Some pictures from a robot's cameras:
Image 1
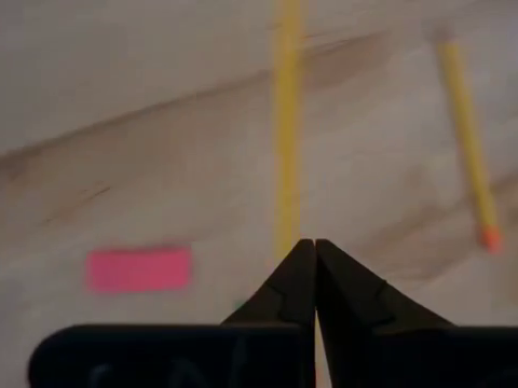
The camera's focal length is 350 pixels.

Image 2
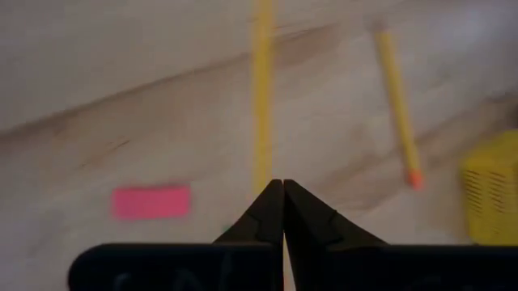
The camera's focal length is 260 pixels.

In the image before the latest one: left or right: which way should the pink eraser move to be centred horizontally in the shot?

right

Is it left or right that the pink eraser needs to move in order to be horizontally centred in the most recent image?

right

